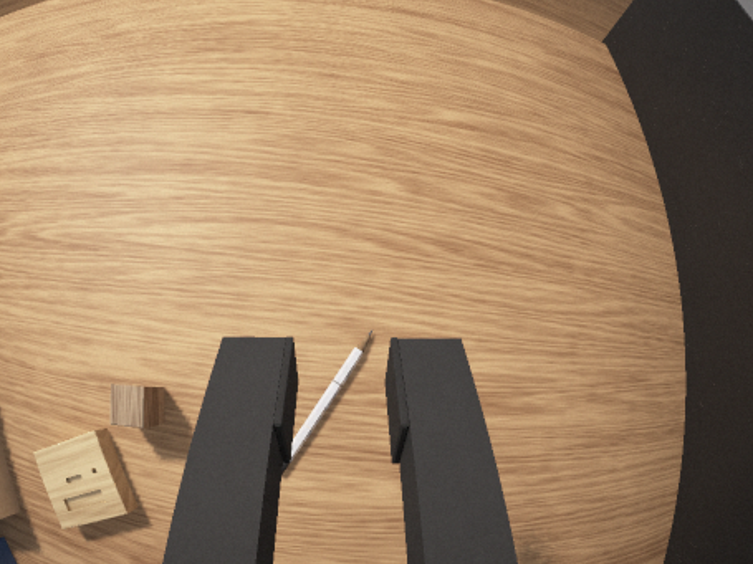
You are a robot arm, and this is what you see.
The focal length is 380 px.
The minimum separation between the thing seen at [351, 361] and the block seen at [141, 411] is 7.9 centimetres.
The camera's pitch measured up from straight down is 18 deg.
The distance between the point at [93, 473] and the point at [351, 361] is 19.2 centimetres.
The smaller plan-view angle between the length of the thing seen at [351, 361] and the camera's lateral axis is 58 deg.
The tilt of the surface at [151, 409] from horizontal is 89 deg.
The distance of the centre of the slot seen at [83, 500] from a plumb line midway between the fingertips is 19.0 centimetres.
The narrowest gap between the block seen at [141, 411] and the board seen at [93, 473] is 2.3 centimetres.
